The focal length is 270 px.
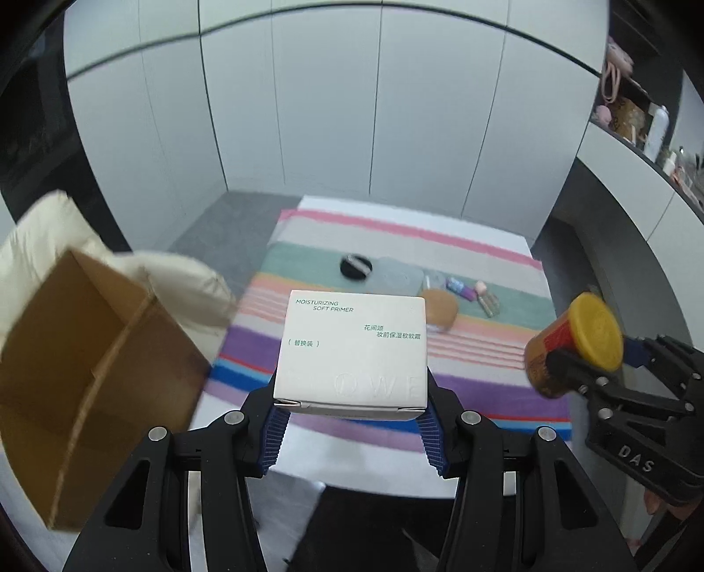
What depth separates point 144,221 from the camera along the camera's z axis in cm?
94.3

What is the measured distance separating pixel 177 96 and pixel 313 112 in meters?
0.686

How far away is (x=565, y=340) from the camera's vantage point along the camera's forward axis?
0.413 ft

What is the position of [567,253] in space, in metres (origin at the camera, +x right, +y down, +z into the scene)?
(1.342, -0.270, 1.253)

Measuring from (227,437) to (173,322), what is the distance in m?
0.240

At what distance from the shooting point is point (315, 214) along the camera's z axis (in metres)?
0.554

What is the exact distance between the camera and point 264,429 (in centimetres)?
7.3

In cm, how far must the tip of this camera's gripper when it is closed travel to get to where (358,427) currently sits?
21.2

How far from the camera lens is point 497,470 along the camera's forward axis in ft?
0.166

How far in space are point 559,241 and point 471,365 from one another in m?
1.572

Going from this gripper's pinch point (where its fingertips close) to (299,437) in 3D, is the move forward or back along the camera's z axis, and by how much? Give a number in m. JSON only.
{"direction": "forward", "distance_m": 0.162}

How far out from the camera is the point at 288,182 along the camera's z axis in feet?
4.443

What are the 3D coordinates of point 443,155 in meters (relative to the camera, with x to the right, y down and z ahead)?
(0.404, -0.617, 1.010)

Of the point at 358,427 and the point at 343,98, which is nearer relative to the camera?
the point at 358,427

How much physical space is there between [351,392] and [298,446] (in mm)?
258

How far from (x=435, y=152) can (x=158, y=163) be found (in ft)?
4.133

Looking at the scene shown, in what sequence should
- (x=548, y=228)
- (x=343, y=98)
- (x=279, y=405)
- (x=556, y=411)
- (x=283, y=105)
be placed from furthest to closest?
(x=548, y=228) → (x=283, y=105) → (x=343, y=98) → (x=556, y=411) → (x=279, y=405)

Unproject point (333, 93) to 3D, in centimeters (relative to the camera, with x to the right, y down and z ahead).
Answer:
(-7.2, -86.7, 91.6)

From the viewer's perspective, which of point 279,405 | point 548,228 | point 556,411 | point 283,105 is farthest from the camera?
point 548,228

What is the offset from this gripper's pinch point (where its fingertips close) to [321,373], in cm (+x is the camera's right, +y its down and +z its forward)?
(-0.9, -1.0, -4.4)

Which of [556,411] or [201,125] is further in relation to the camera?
[201,125]

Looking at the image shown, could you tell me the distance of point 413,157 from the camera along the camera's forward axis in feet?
3.496

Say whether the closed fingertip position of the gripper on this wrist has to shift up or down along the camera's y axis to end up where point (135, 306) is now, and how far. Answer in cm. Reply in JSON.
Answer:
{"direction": "up", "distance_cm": 2.3}

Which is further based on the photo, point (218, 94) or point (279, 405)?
point (218, 94)

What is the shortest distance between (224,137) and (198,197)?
1.213 ft

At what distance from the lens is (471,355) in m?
0.365

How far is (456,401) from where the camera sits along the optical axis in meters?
0.084
